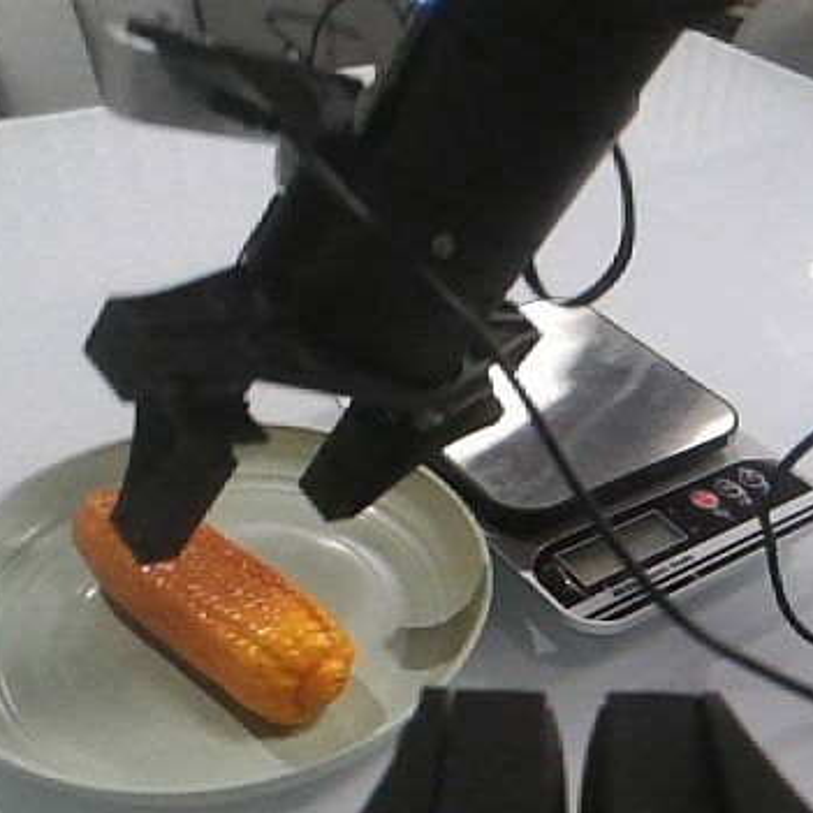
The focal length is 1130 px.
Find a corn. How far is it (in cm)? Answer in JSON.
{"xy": [218, 608], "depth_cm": 38.4}
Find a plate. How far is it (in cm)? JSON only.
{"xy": [38, 670], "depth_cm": 40.3}
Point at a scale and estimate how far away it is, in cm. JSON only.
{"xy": [682, 485], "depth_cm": 49.3}
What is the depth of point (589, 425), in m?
0.50
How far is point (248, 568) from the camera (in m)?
0.40
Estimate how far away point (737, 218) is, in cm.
78.7
